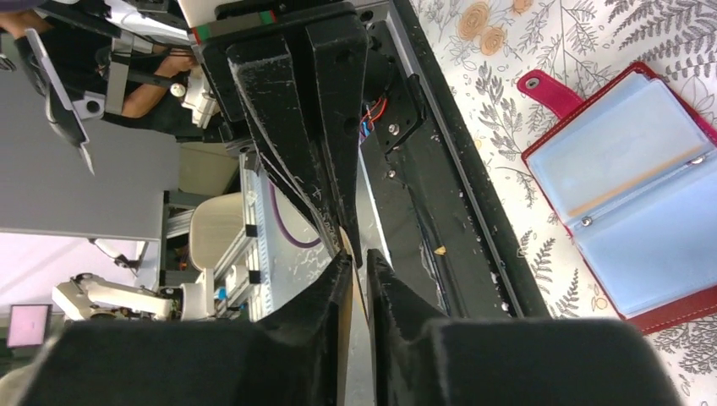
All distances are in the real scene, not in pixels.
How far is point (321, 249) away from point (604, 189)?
0.401 metres

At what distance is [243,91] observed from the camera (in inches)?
5.32

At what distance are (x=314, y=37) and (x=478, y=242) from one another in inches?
10.31

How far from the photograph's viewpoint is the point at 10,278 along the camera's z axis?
2.460 meters

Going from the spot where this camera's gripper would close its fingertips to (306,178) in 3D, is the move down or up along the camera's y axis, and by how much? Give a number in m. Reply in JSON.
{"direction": "up", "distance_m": 0.032}

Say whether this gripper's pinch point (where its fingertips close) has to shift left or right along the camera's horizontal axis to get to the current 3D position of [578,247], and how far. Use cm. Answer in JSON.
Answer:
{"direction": "right", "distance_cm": 15.9}

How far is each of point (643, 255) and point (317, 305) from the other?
0.241 meters

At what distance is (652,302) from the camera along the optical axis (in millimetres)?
225

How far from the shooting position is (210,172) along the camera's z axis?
2.219m

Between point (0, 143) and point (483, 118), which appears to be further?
point (0, 143)

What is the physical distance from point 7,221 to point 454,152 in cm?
206.1

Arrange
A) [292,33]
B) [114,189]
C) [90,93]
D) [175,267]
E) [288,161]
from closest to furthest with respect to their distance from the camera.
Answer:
[292,33], [288,161], [90,93], [114,189], [175,267]

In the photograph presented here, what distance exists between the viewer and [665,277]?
0.221m

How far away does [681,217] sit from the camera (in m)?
0.218

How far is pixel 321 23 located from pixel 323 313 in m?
0.108

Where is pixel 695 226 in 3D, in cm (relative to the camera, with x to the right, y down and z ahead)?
(19.6, 1.1, 21.3)

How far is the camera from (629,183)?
0.790ft

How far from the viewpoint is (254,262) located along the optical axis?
31.03 inches

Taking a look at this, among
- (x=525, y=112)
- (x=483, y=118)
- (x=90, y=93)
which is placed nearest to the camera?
(x=525, y=112)

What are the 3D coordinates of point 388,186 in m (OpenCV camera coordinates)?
(0.033, -0.025, 0.452)

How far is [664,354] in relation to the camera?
8.82 inches

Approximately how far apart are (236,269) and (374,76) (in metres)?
0.567

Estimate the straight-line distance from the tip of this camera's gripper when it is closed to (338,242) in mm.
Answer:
38

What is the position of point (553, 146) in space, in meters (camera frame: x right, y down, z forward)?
(0.151, -0.048, 0.286)

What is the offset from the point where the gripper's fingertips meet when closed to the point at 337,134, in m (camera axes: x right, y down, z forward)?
(-0.010, -0.051, 0.014)

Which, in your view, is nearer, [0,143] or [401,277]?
[401,277]

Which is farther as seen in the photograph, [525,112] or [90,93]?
[90,93]
